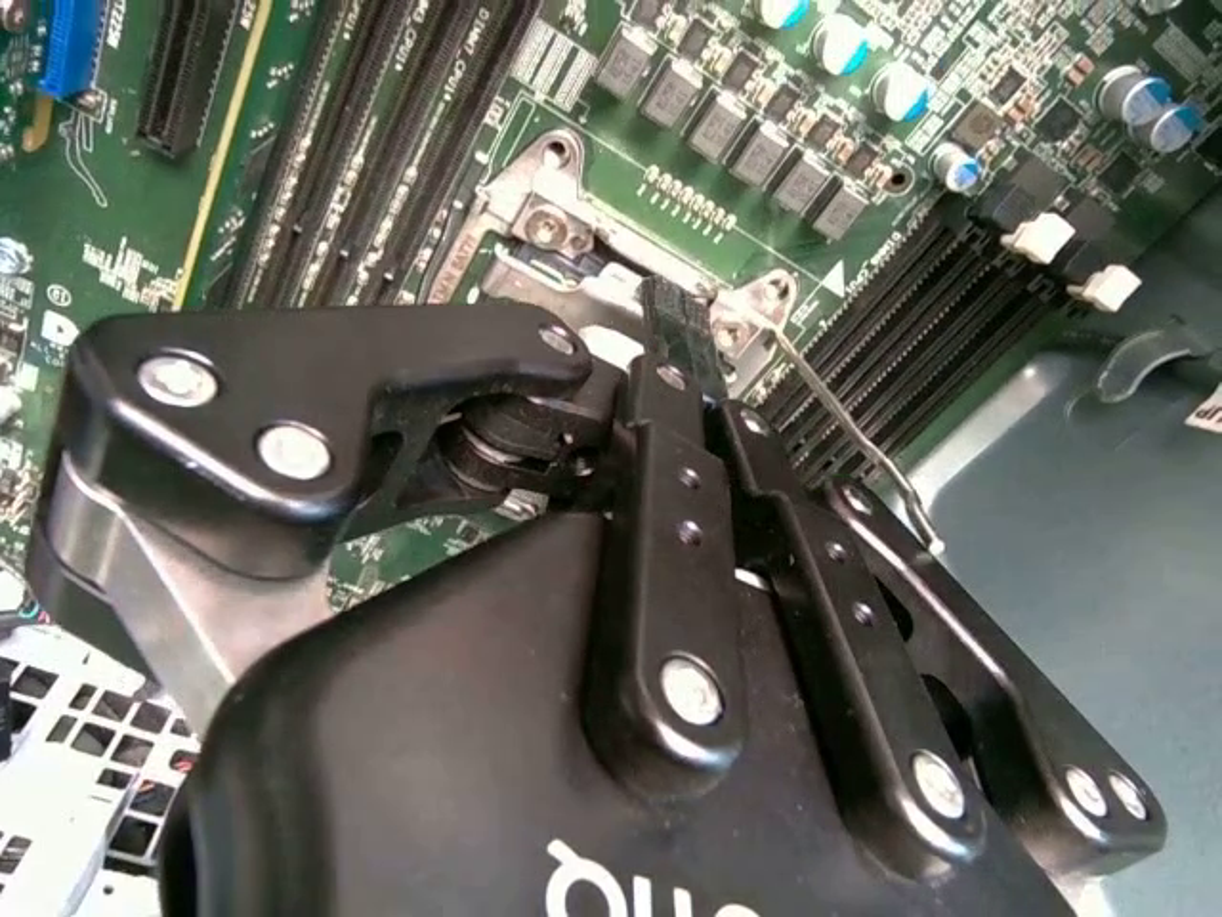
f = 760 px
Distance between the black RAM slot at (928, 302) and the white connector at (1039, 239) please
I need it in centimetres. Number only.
2.9
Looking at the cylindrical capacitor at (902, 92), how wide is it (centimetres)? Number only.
1.1
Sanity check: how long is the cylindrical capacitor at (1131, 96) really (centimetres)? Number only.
1.2
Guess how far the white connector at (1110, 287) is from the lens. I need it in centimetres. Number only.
15.2
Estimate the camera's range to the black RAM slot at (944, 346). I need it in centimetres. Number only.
17.8
